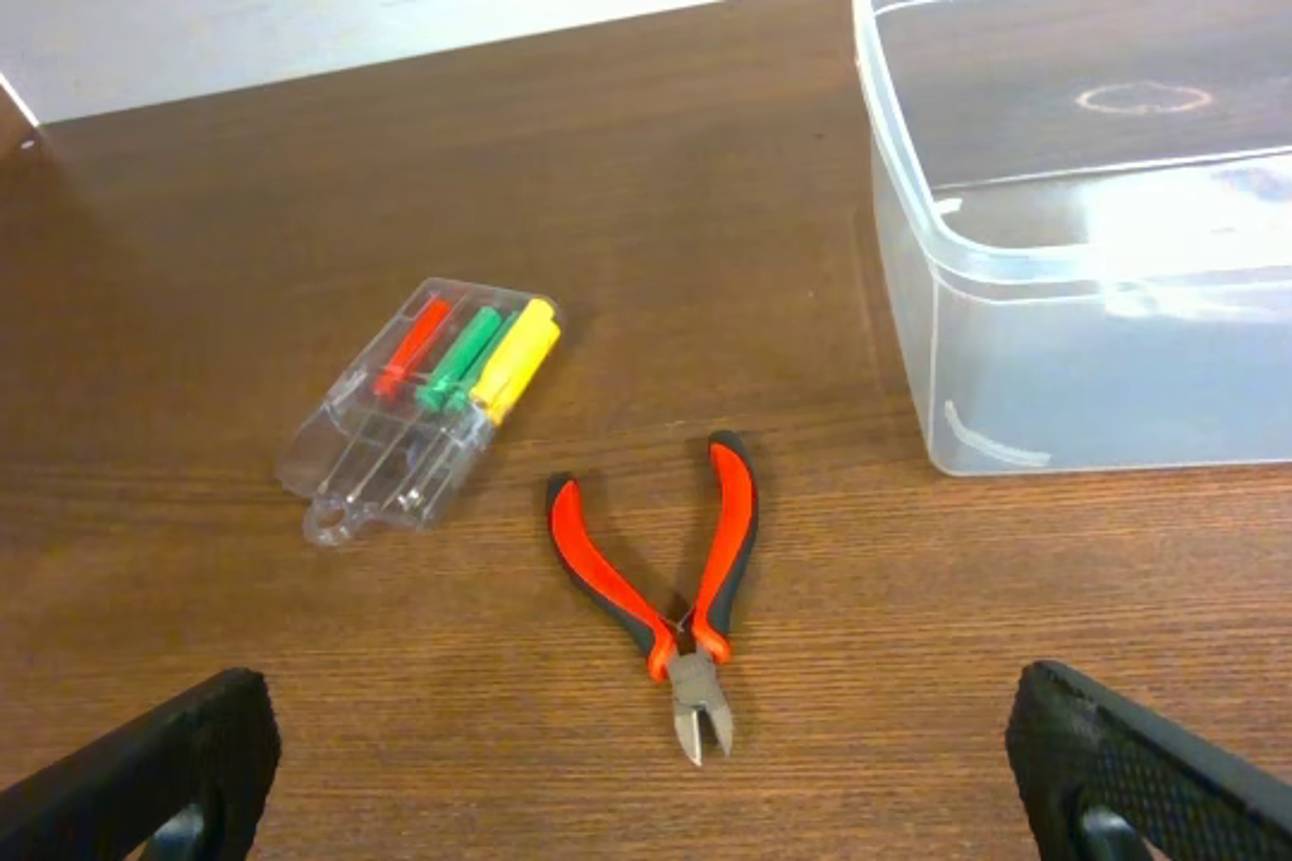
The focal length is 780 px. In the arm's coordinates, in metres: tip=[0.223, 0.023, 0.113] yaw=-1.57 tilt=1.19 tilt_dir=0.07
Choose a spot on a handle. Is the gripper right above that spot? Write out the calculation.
Handle: pixel (728, 453)
Going straight down, the gripper lands: below the image
Offset right in the image ≈ 0.008 m
Offset up in the image ≈ 0.132 m
Image right, in the arm's axes = (cos(yaw), sin(yaw)) = (cos(-1.57), sin(-1.57)) = (0.001, -1.000)
Image up, in the arm's axes = (-sin(yaw), cos(yaw)) = (1.000, 0.001)
Move = offset right × image right + offset up × image up = 0.008 × (0.001, -1.000) + 0.132 × (1.000, 0.001) = (0.132, -0.008) m
Goal = tip + move = (0.223, 0.023) + (0.132, -0.008) = (0.355, 0.015) m
Length of the move = √(0.132² + (-0.008)²) = 0.132 m
Lined up (within 0.02 m)? 0.132 ≥ 0.02, so no
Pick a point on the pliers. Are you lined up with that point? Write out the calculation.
Pliers: pixel (675, 666)
Going straight down, the gripper lands: below the image
Offset right in the image ≈ -0.012 m
Offset up in the image ≈ 0.059 m
Image right, in the arm's axes = (cos(yaw), sin(yaw)) = (cos(-1.57), sin(-1.57)) = (0.001, -1.000)
Image up, in the arm's axes = (-sin(yaw), cos(yaw)) = (1.000, 0.001)
Move = offset right × image right + offset up × image up = -0.012 × (0.001, -1.000) + 0.059 × (1.000, 0.001) = (0.059, 0.012) m
Goal = tip + move = (0.223, 0.023) + (0.059, 0.012) = (0.282, 0.035) m
Length of the move = √(0.059² + 0.012²) = 0.060 m
Lined up (within 0.02 m)? 0.060 ≥ 0.02, so no
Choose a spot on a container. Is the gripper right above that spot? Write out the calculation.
Container: pixel (1142, 151)
Going straight down, the gripper lands: below the image
Offset right in the image ≈ 0.192 m
Offset up in the image ≈ 0.267 m
Image right, in the arm's axes = (cos(yaw), sin(yaw)) = (cos(-1.57), sin(-1.57)) = (0.001, -1.000)
Image up, in the arm's axes = (-sin(yaw), cos(yaw)) = (1.000, 0.001)
Move = offset right × image right + offset up × image up = 0.192 × (0.001, -1.000) + 0.267 × (1.000, 0.001) = (0.267, -0.192) m
Goal = tip + move = (0.223, 0.023) + (0.267, -0.192) = (0.490, -0.169) m
Length of the move = √(0.267² + (-0.192)²) = 0.329 m
Lined up (within 0.02 m)? 0.329 ≥ 0.02, so no
